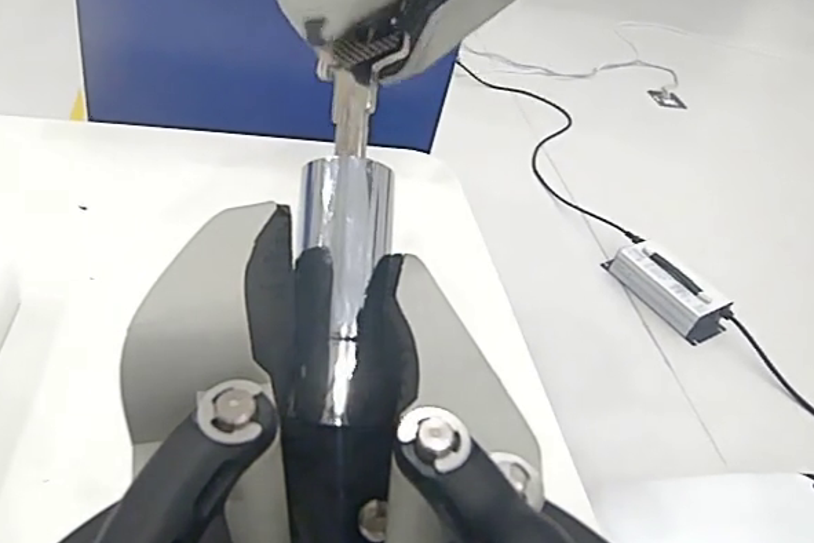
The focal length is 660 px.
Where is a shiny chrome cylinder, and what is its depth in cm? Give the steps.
Position in the image: (343, 211)
Edge pixels: (343, 423), (346, 156)
Span in pixels = sqrt((346 - 343)^2 + (423 - 156)^2) = 267 px
Real span ≈ 4.7 cm
Distance from the camera = focal length * real span / span in pixels = 660 * 4.7 / 267 = 11.6 cm
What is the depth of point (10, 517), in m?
0.36
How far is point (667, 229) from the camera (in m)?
1.86
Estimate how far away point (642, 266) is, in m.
1.59
